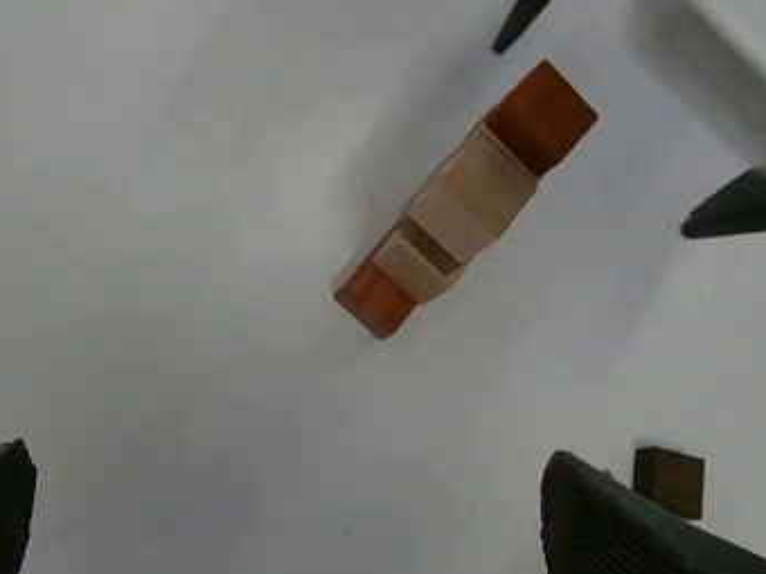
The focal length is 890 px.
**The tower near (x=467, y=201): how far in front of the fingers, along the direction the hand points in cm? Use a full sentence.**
Along the tool axis, the tower near (x=467, y=201) sits beyond the tool tip by 16.2 centimetres.

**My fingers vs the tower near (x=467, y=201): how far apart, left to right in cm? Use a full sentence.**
The side-to-side move that centers the gripper on the tower near (x=467, y=201) is 5.7 centimetres right.

